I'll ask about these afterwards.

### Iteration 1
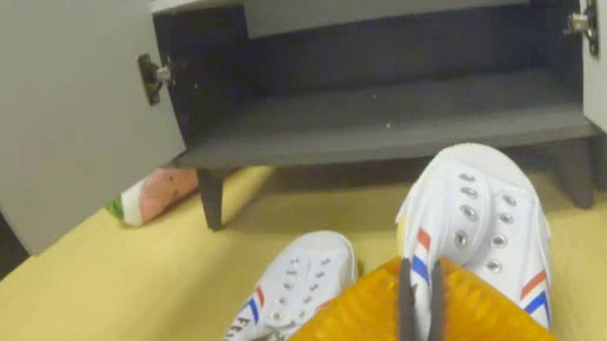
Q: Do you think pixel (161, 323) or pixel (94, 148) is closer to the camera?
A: Pretty sure it's pixel (94, 148).
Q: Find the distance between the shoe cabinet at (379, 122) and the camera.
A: The shoe cabinet at (379, 122) sits about 0.439 meters away.

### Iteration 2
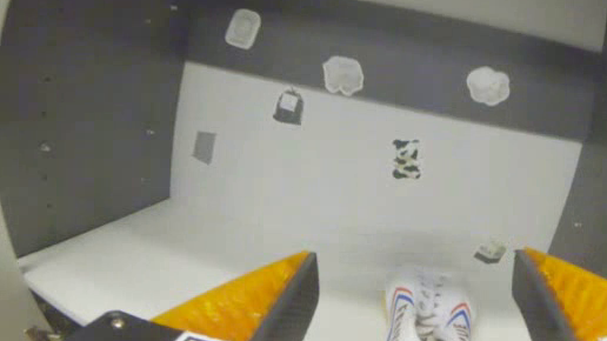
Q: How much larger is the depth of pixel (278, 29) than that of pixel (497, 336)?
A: About 0.096 meters.
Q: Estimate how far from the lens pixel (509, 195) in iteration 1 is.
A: Close to 0.171 meters.
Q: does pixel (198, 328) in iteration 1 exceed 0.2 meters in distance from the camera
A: yep

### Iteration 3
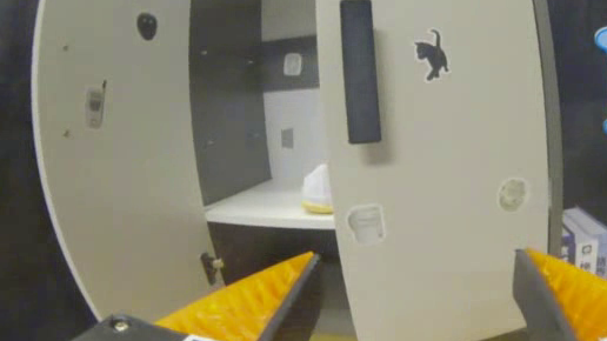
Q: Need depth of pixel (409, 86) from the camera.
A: Roughly 0.369 meters from the viewpoint.
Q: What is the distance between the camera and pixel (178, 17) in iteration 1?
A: It's 0.465 meters away.
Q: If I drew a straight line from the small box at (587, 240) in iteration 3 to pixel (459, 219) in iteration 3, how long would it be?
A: Straight line: 0.266 meters.
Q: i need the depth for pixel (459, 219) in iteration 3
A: Its depth is about 0.395 meters.
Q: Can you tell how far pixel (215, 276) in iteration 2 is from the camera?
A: Its depth is about 0.341 meters.
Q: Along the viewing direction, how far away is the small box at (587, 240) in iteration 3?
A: Depth: 0.452 meters.
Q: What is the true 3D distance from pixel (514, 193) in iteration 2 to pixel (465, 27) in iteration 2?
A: My estimate is 0.223 meters.
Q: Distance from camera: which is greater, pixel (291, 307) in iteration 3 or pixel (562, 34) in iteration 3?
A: It would be pixel (562, 34) in iteration 3.
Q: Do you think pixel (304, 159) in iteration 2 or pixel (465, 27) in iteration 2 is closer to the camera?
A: The closer one is pixel (465, 27) in iteration 2.
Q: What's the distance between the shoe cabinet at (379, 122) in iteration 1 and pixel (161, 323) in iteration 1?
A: Roughly 0.399 meters.
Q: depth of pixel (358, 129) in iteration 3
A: Close to 0.364 meters.
